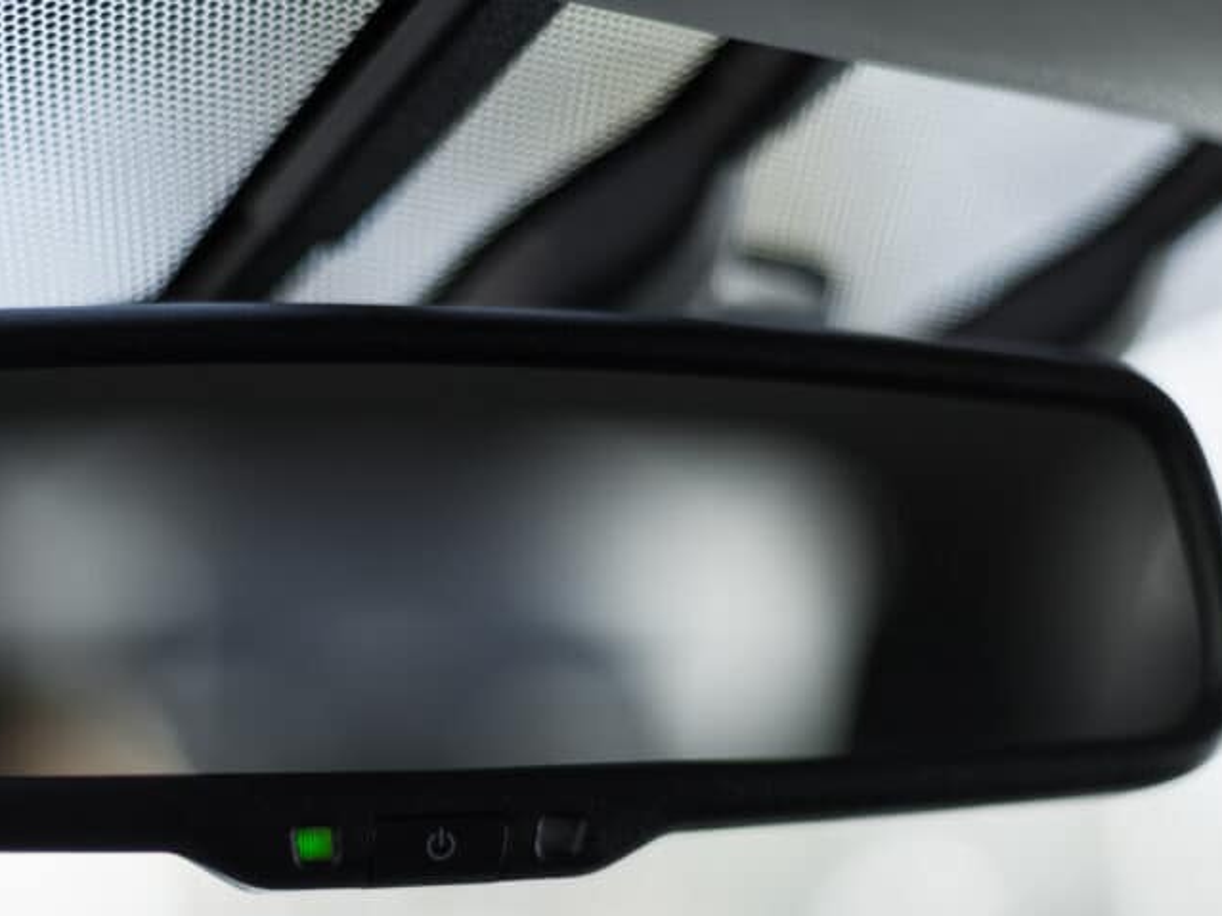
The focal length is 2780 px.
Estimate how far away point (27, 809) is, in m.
0.380
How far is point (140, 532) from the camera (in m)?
0.402
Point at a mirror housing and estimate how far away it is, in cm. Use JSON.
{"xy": [318, 800], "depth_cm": 38.4}
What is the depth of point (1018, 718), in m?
0.440
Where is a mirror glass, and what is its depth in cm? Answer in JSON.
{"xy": [331, 576], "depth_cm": 40.6}
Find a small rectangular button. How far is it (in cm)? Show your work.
Position in the image: (438, 848)
Opposite edges: (375, 853), (509, 840)
Apparent size = √((509 - 375)² + (853 - 840)²) = 135 px
True size ≈ 1.8 cm
Depth = focal length × true size / apparent size = 2780 × 1.8 / 135 = 37.1 cm
